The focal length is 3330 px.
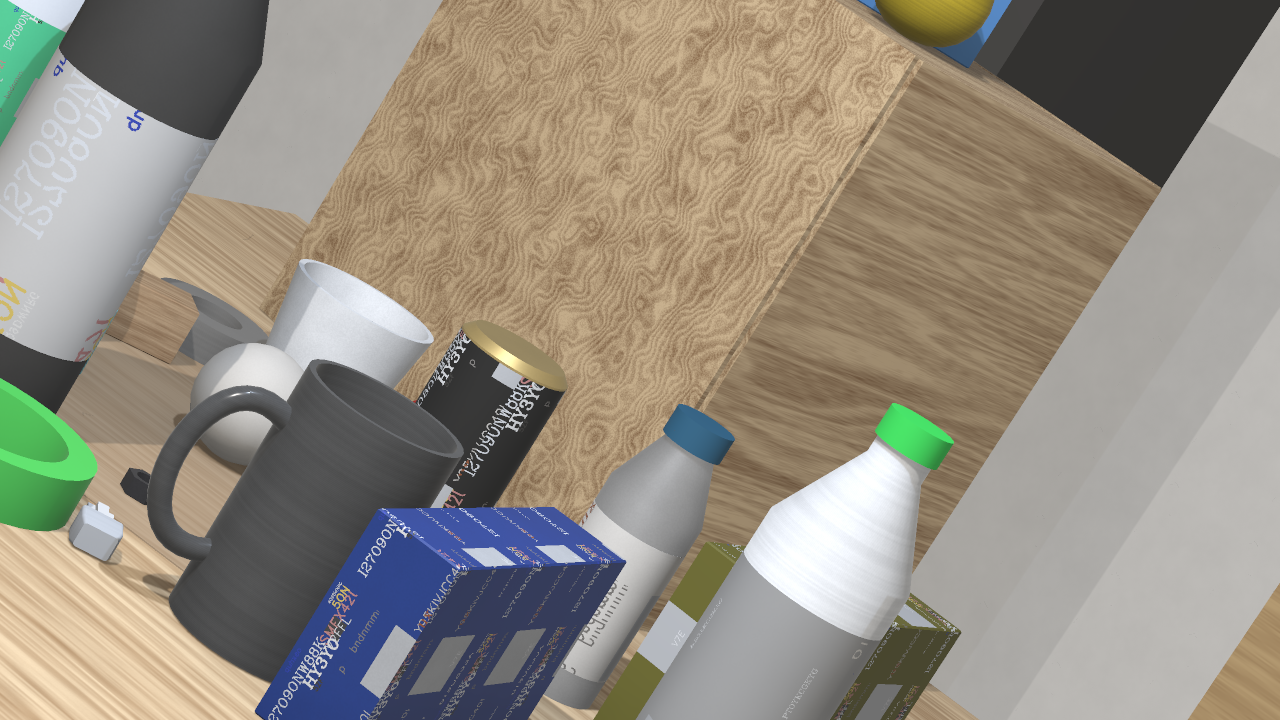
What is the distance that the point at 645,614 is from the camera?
4.925 ft

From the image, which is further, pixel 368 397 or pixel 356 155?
pixel 356 155

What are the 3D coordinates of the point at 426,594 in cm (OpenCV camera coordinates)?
(-7.9, 8.7, 123.9)

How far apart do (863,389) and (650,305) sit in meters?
0.121

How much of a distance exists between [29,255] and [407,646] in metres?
0.256

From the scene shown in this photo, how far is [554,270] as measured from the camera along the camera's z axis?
171.3cm

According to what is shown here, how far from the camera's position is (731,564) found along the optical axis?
4.788 ft

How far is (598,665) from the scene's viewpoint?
1.497 m

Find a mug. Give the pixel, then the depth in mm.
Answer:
[294, 504], 1287 mm

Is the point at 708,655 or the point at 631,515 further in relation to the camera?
the point at 631,515

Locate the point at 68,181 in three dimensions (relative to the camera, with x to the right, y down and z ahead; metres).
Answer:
(-0.233, -0.073, 1.362)

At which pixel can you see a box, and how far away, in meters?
(446, 617), 1.251 meters

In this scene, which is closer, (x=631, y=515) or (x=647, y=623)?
(x=631, y=515)

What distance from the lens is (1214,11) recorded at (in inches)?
113.74

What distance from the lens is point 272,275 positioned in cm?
194.2

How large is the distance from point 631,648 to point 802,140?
0.867ft

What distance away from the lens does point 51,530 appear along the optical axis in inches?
52.01

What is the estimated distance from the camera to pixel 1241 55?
3028 mm

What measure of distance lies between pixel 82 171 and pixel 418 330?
32.9 centimetres
